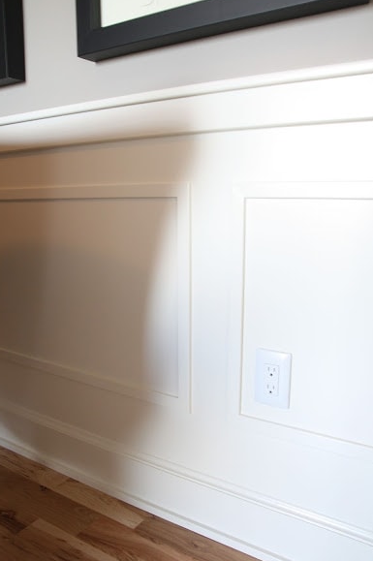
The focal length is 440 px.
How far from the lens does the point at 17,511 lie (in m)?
0.94

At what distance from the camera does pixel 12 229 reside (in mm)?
1078

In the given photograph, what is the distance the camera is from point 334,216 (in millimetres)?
667

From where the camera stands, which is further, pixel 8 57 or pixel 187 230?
pixel 8 57

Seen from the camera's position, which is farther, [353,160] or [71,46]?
[71,46]

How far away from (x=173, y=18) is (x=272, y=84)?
0.23m

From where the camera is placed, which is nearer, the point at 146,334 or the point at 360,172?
the point at 360,172

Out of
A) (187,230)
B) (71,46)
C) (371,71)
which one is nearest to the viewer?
(371,71)

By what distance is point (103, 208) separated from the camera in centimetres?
91

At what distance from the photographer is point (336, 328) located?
2.26 ft

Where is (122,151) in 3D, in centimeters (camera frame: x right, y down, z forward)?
(-12, -25, 86)

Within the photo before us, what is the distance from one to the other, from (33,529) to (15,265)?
582mm

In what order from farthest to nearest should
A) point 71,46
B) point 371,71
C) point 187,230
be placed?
point 71,46 → point 187,230 → point 371,71

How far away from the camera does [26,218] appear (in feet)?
3.42

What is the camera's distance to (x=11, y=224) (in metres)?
1.08

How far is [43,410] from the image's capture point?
1097 millimetres

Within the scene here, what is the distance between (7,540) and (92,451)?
234 mm

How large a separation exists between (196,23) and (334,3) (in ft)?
0.74

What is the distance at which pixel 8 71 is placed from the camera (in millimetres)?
1011

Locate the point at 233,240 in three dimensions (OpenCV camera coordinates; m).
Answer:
(0.08, -0.07, 0.76)

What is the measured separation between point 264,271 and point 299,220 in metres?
0.10

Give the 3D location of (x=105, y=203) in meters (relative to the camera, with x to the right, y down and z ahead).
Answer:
(-0.17, -0.16, 0.90)

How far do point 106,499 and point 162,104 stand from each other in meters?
0.83
